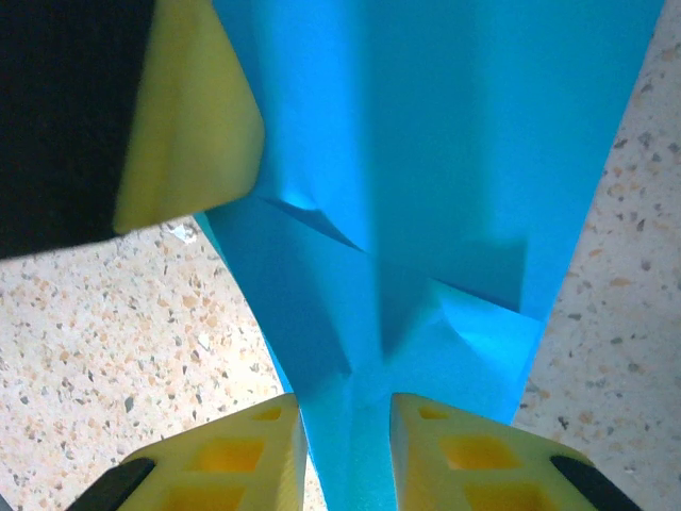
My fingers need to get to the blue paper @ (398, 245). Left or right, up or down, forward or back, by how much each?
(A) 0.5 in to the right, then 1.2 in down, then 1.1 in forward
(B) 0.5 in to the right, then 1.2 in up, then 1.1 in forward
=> B
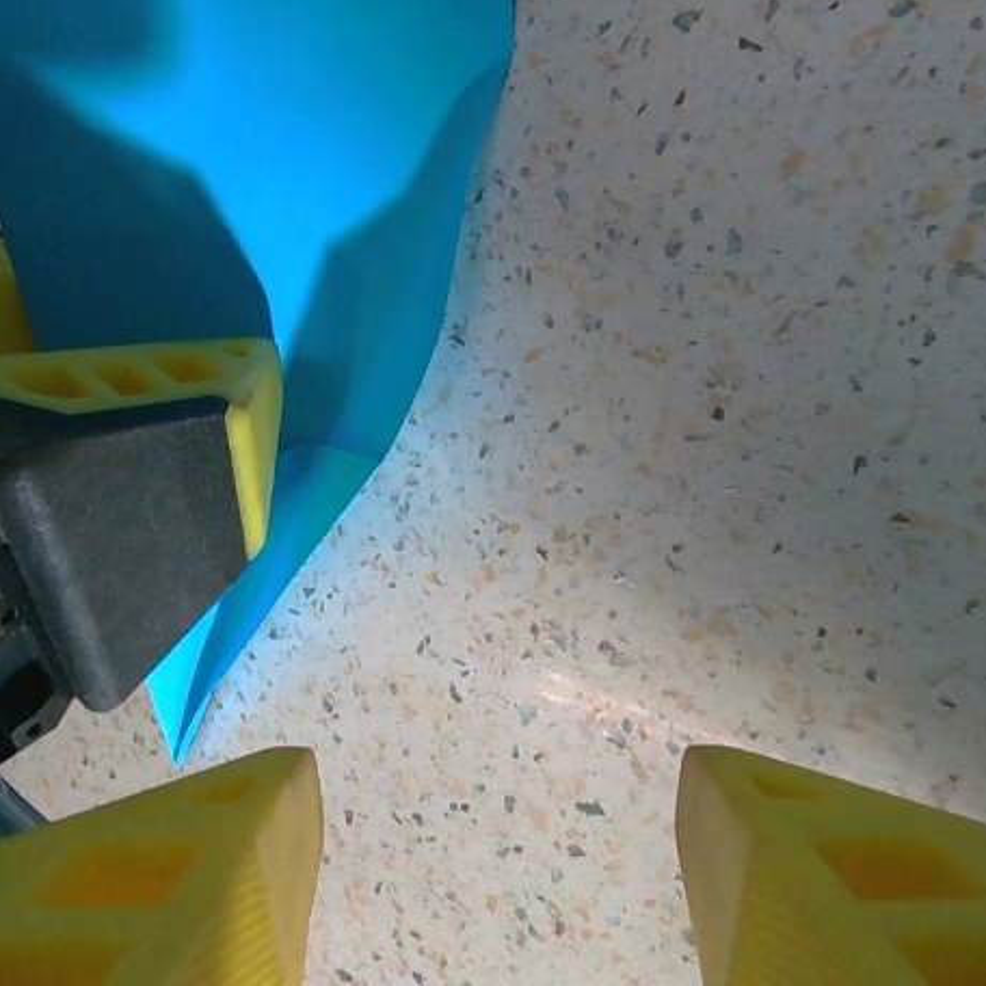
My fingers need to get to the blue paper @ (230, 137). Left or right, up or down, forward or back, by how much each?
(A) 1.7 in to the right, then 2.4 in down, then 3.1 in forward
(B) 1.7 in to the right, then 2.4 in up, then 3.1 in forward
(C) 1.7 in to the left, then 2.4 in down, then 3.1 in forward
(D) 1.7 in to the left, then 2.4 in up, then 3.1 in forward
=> D
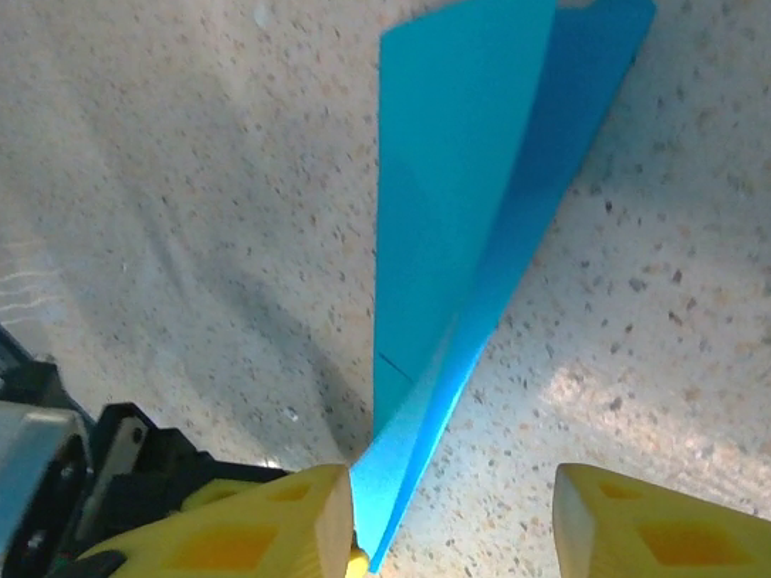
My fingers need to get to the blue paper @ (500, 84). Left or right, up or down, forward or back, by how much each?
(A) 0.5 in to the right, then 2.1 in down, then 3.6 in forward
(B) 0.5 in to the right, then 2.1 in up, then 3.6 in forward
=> B
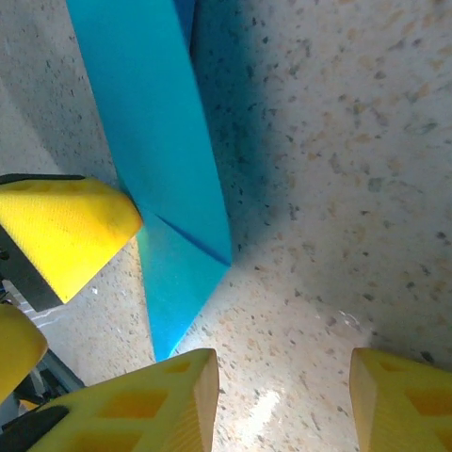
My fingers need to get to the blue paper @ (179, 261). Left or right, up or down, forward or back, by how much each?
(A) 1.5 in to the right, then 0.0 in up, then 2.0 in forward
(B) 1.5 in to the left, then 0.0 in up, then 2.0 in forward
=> B
